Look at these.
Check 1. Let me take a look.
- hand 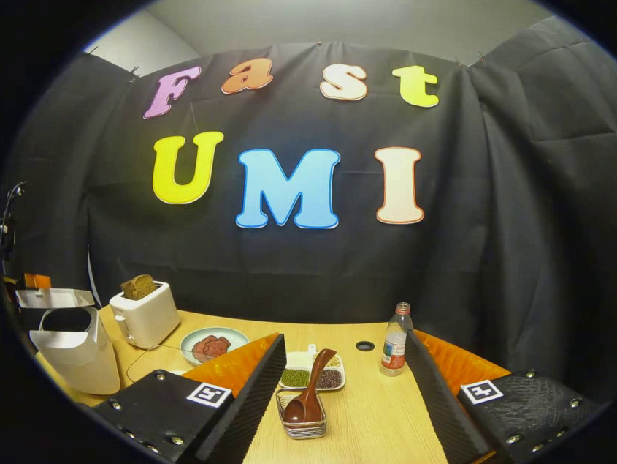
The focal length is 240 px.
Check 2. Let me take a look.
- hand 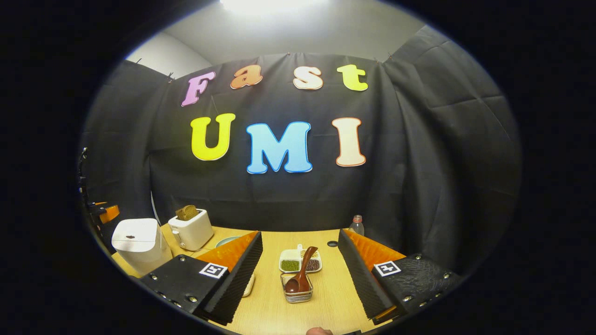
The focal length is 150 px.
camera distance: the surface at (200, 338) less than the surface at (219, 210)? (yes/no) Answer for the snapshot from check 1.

Yes.

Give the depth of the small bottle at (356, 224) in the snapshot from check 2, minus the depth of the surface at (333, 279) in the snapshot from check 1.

-348 mm.

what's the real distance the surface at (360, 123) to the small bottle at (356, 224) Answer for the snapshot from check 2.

644 mm.

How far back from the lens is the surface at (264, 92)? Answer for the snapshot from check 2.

792 mm.

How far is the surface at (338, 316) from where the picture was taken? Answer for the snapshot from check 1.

802 mm.

